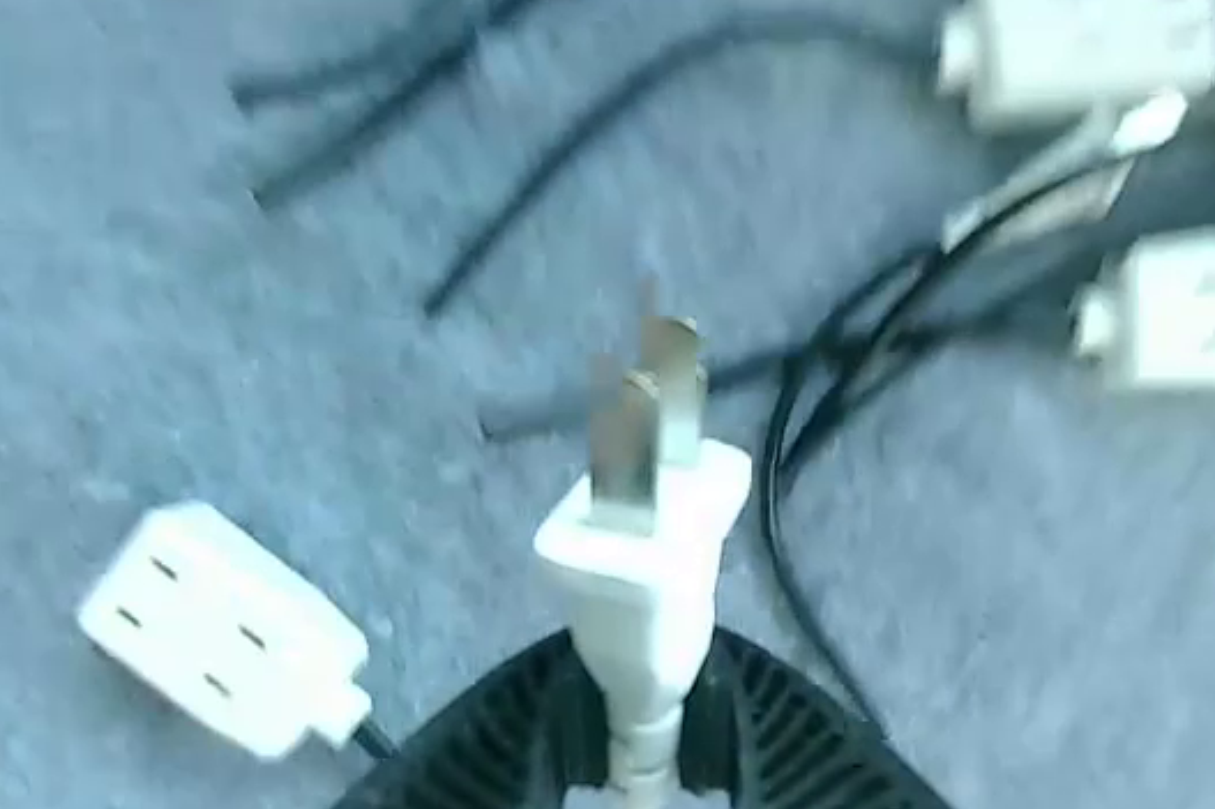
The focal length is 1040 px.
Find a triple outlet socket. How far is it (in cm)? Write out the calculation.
Pixel: (220, 632)
Edges: (119, 550), (357, 728)
Span in pixels = √((357 - 119)² + (728 - 550)²) = 297 px
Physical span ≈ 5.8 cm
Depth = focal length · physical span / span in pixels = 1040 · 5.8 / 297 = 20.3 cm
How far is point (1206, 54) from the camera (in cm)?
21.3
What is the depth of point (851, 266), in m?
0.23
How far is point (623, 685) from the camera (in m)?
0.11
